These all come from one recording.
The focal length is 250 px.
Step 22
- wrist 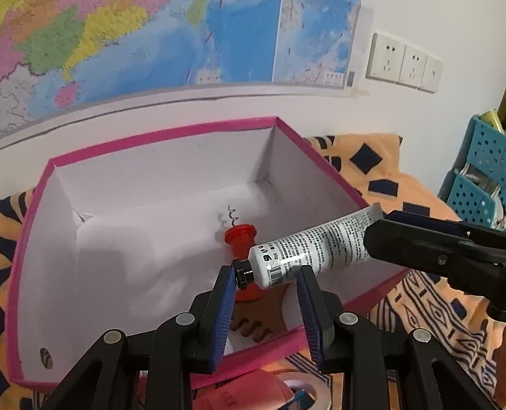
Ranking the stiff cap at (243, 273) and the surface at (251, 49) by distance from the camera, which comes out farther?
the surface at (251, 49)
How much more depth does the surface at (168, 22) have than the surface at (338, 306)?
13.2 cm
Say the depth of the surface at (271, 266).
12.2 cm
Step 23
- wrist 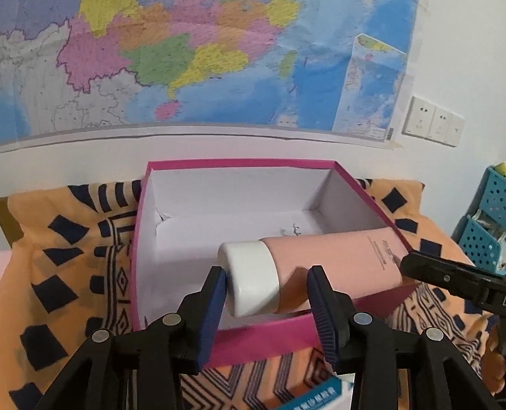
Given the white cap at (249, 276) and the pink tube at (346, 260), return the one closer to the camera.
the white cap
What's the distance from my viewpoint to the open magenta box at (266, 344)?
18.9 cm
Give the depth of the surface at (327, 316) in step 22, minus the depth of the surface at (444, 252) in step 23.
-31.9 cm
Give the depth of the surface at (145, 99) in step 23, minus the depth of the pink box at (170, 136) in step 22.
4.0 cm
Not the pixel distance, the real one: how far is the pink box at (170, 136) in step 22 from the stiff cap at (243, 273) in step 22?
20.3 cm
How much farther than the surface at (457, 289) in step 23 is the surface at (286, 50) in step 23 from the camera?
19.3 cm
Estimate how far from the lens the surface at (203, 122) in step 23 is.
34.8 cm
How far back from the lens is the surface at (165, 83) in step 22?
26.5 cm
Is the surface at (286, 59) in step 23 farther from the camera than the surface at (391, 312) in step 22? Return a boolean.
true
